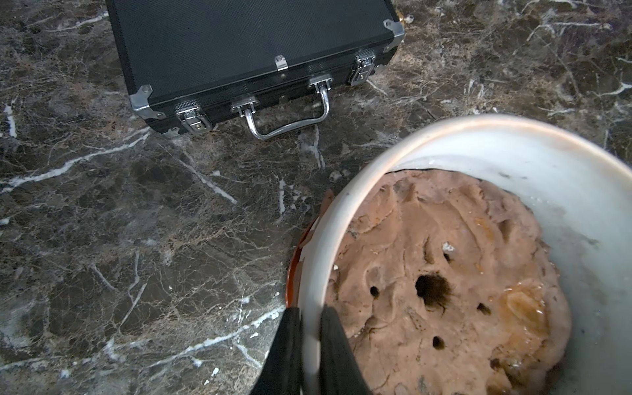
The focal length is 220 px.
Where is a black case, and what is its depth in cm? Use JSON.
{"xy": [214, 59], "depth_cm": 22.3}
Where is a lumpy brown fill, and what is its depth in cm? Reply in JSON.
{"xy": [446, 297], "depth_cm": 13.4}
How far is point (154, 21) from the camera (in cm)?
22.5
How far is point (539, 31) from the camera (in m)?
0.345
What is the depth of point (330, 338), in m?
0.074
